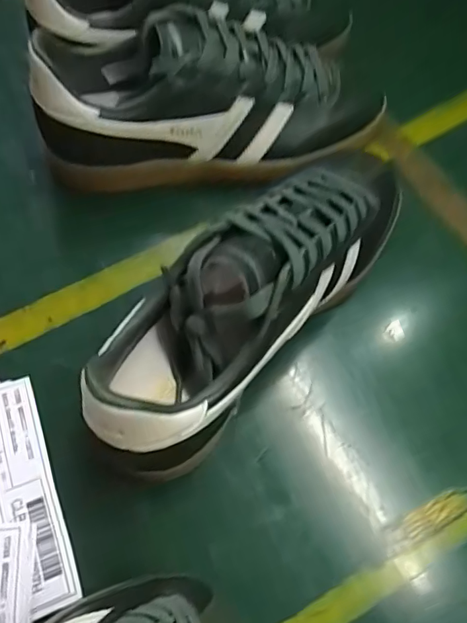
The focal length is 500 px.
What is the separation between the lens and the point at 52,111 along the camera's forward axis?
0.317 meters

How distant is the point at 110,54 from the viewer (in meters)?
0.342

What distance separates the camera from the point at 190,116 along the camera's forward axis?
13.12 inches

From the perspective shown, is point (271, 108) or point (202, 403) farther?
point (271, 108)

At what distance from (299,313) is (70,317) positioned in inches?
6.22

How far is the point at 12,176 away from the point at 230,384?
0.260 m

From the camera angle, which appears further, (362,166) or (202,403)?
(362,166)

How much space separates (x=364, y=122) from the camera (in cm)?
37.9

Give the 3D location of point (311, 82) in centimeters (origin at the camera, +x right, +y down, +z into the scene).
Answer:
(5.6, -16.5, 35.7)

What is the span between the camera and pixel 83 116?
319mm

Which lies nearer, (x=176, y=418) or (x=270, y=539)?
(x=176, y=418)

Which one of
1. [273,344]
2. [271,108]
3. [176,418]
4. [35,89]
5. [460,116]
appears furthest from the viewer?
[460,116]

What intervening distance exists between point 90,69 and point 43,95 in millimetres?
53

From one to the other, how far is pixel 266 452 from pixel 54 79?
0.260m

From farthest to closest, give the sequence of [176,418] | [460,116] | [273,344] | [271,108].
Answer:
1. [460,116]
2. [271,108]
3. [273,344]
4. [176,418]

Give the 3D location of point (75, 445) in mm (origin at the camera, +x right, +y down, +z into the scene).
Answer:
(-97, 82, 305)

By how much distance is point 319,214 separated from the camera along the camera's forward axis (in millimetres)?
283

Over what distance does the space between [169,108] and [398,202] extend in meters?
0.167

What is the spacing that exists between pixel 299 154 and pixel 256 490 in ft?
0.784

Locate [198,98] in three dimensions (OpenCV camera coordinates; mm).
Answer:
(-23, -140, 326)

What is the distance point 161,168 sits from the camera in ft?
1.190

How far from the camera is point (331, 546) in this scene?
11.04 inches

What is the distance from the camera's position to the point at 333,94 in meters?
0.368
